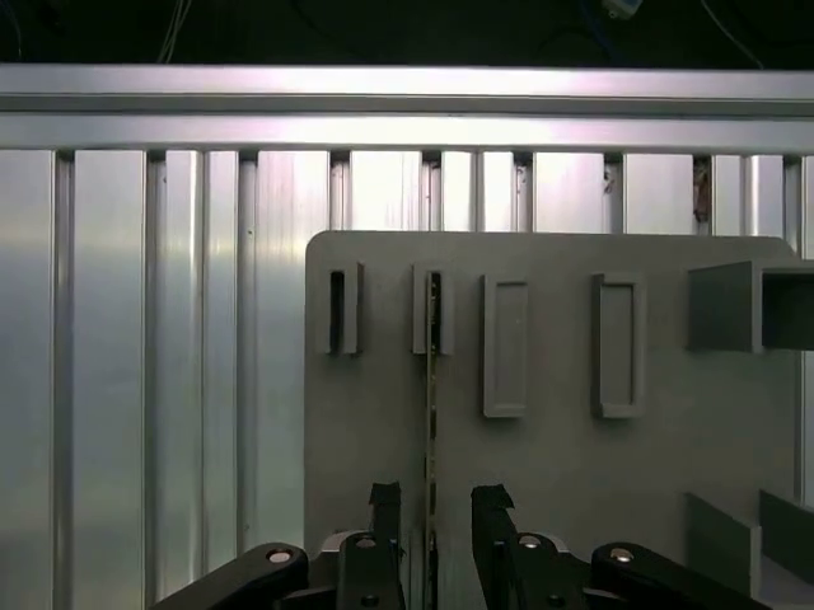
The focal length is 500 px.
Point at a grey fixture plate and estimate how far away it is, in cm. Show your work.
Pixel: (592, 479)
Opposite edges: (305, 421), (795, 421)
Span in the image = 795 - 305 = 490 px
Physical span ≈ 20.7 cm
Depth = focal length × physical span / span in the image = 500 × 20.7 / 490 = 21.1 cm
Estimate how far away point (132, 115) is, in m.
0.218
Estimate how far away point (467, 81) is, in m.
0.217
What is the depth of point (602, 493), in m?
0.209
